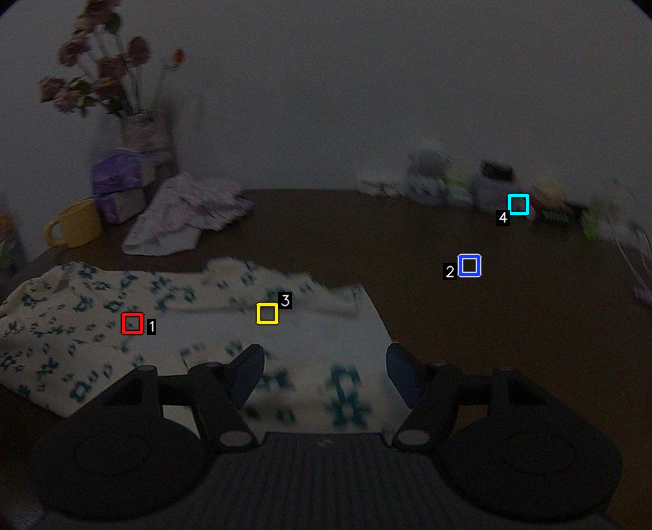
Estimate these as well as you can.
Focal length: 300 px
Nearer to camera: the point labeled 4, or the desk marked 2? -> In the comparison between the point labeled 4 and the desk marked 2, the closer to the camera is the desk marked 2.
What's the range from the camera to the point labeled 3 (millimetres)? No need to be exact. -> The camera sees the point labeled 3 at a depth of 288mm.
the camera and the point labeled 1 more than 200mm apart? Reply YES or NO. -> YES
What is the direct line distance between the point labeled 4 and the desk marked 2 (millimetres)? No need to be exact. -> From the point labeled 4 to the desk marked 2 it is 314mm.
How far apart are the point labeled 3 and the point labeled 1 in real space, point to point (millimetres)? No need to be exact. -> The estimated distance from the point labeled 1 to the point labeled 3 is 156mm.
